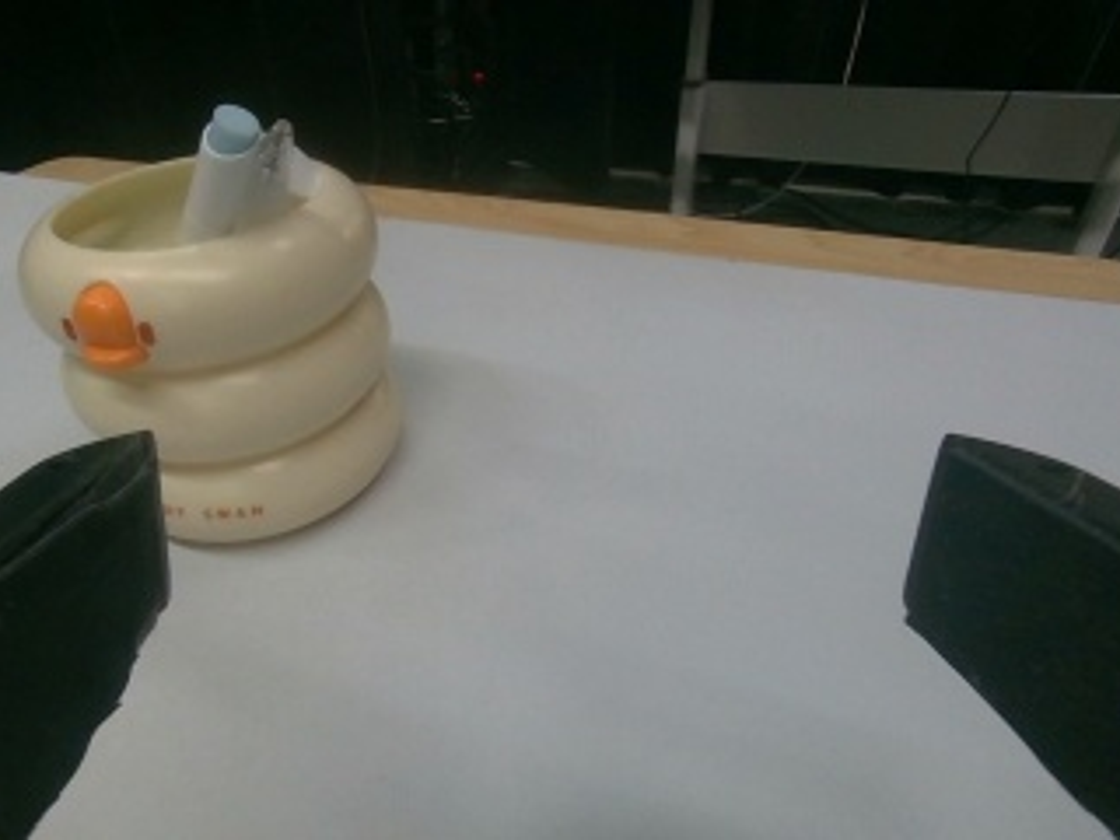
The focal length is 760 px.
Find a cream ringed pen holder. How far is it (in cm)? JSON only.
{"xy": [225, 334], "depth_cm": 19.6}
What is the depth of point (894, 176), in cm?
189.9
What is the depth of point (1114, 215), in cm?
134.7
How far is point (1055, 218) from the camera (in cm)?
175.4
